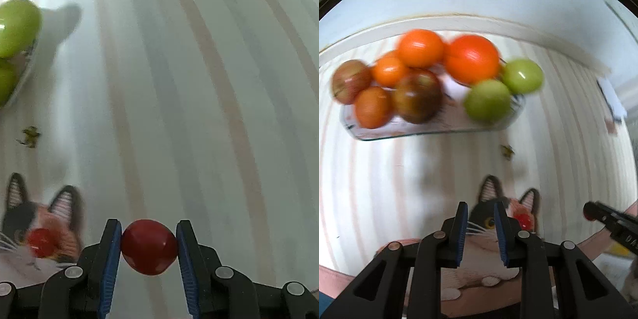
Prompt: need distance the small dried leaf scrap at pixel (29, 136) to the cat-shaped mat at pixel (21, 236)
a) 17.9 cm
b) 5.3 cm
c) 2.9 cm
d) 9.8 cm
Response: d

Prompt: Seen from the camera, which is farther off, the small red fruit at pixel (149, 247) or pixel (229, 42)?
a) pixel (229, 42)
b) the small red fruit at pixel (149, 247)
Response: a

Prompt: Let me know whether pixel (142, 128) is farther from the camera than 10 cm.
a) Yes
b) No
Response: a

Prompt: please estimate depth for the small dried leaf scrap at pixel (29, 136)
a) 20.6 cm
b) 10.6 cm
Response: a

